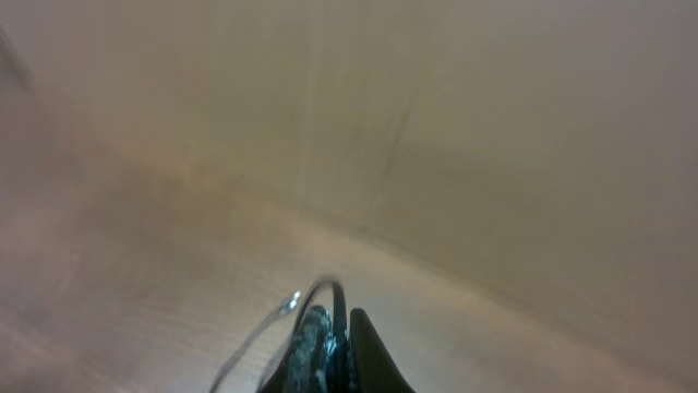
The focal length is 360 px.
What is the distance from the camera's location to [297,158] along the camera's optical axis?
0.595 meters

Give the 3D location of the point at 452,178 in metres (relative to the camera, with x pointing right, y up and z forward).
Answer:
(0.148, 0.022, 0.495)

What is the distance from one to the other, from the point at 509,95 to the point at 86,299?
66.1 cm

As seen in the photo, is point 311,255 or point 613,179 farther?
point 311,255

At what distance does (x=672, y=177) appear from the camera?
1.224 feet

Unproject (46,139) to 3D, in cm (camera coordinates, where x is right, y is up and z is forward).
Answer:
(-62.6, 11.6, 73.2)

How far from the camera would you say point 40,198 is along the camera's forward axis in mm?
644

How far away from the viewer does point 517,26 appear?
0.336 m

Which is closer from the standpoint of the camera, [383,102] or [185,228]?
[383,102]

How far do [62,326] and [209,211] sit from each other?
10.85 inches

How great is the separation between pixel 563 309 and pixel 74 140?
99.7cm

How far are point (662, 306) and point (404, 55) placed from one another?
1.676 feet

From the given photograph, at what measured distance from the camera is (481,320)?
603mm

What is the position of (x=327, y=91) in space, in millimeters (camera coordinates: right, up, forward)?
(-25, 139, 477)

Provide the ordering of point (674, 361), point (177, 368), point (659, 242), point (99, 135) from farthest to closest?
point (99, 135) → point (674, 361) → point (177, 368) → point (659, 242)

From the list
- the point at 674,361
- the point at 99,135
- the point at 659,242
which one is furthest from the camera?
the point at 99,135

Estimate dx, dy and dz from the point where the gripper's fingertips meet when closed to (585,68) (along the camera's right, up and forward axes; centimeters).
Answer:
(23.0, 15.6, 24.2)

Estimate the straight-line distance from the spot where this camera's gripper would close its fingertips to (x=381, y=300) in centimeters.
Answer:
53.3

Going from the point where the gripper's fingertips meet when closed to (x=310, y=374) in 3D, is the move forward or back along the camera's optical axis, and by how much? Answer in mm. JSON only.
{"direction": "back", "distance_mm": 35}

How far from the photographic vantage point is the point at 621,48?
315mm

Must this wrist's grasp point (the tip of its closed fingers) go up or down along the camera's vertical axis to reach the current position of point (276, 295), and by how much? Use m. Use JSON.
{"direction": "down", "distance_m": 0.132}

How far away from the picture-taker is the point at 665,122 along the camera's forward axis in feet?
1.116

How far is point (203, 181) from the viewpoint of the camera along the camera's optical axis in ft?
2.341

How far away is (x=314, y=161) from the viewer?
582 millimetres

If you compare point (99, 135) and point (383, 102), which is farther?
point (99, 135)

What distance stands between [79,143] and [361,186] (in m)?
0.612

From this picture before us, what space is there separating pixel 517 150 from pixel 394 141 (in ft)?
0.512
